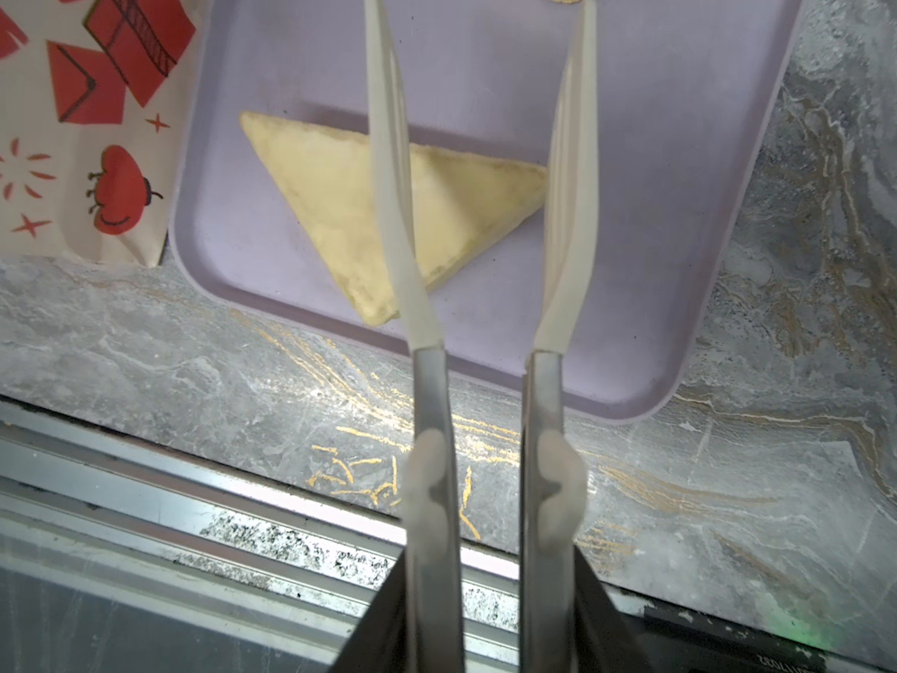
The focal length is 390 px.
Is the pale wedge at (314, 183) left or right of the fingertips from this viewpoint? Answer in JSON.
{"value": "left"}
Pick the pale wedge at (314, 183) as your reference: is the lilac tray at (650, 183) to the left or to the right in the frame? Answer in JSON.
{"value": "right"}
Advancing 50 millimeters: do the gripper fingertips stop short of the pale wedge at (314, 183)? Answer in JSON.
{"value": true}
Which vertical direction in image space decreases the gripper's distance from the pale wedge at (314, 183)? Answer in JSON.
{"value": "up"}
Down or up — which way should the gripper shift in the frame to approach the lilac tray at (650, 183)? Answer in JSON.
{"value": "up"}
